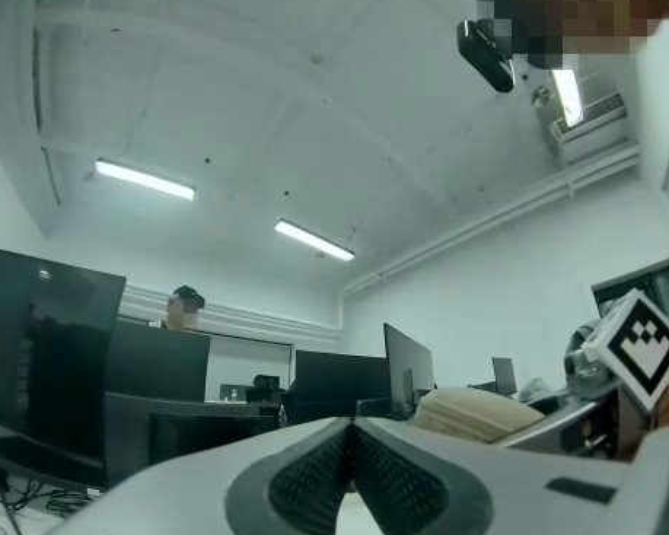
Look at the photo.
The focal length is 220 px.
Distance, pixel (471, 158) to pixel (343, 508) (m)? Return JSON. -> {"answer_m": 3.19}
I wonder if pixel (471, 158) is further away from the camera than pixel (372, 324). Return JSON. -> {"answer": false}
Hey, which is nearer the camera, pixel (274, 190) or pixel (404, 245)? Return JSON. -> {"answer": "pixel (274, 190)"}
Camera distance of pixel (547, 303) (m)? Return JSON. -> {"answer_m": 1.79}
